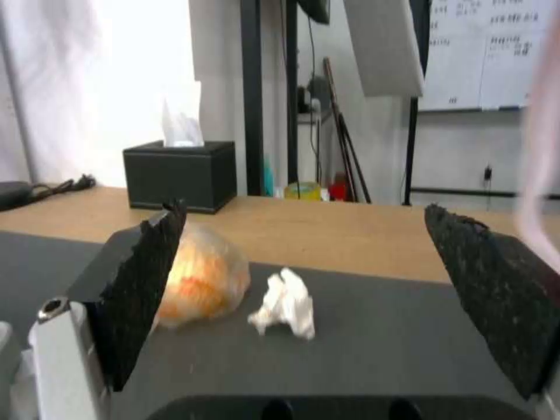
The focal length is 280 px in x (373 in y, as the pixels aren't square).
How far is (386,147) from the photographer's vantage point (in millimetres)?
2755

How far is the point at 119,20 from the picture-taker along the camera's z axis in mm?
645

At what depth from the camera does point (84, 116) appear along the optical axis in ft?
2.39

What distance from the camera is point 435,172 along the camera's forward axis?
2.68 metres

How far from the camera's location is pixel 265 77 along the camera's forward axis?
43.90 inches

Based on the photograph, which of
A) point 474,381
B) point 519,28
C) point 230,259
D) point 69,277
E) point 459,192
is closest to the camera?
point 474,381

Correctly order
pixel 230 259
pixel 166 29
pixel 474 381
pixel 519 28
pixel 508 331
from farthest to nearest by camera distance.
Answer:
pixel 519 28, pixel 166 29, pixel 230 259, pixel 474 381, pixel 508 331

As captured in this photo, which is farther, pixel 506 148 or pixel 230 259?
pixel 506 148

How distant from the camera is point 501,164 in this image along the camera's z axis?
252.7 cm

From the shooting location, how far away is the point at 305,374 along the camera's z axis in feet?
0.83

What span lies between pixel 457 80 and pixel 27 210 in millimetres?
2677

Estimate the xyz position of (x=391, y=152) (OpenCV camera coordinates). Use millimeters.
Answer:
(1062, -413, 2751)

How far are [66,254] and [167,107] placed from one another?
0.912 feet

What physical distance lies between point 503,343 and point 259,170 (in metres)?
0.74

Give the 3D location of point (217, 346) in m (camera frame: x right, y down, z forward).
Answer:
(-0.063, 0.102, 0.284)

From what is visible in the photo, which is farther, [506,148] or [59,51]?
[506,148]

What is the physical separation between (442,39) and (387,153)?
83.6cm

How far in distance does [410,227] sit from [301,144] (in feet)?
4.05

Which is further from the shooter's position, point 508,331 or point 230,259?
point 230,259

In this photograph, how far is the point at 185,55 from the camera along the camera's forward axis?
24.64 inches

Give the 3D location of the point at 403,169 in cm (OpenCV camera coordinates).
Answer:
(117.9, -29.0, 274.8)

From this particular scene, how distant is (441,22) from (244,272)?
2.56 meters

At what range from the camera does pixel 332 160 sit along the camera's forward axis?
289.0 centimetres
